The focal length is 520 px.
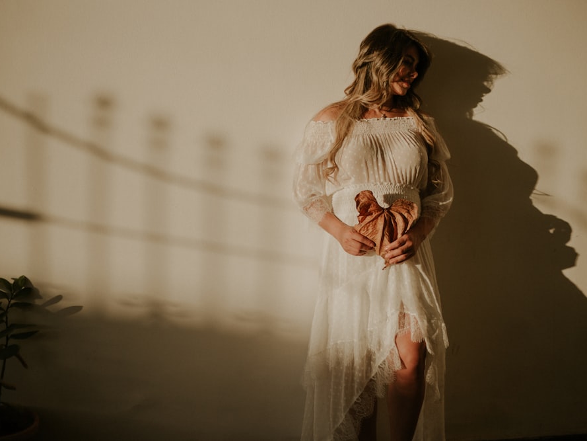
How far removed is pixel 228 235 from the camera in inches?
88.9

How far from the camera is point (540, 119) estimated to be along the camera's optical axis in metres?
2.46

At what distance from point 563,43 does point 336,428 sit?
2035 mm

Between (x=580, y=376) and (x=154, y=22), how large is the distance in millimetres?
2623

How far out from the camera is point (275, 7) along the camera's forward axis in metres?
2.18

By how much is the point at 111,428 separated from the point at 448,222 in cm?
177

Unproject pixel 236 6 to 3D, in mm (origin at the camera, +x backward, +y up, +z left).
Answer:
(-2160, 889, 237)

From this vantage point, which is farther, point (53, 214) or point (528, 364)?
point (528, 364)

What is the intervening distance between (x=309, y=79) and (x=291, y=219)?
0.61 metres

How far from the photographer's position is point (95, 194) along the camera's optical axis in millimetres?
2151

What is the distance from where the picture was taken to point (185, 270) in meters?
2.24

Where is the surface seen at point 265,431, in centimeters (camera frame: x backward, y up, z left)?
(-236, -96, 13)

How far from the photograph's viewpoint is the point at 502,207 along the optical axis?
2478 mm

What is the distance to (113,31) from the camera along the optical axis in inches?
82.8

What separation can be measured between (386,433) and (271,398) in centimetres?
57

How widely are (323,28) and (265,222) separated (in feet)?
2.86

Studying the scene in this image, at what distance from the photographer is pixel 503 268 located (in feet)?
8.23

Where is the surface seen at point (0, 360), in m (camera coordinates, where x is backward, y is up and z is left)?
(-2.18, -0.59, 1.23)

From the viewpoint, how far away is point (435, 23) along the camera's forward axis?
7.62 ft

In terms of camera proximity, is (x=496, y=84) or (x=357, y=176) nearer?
(x=357, y=176)
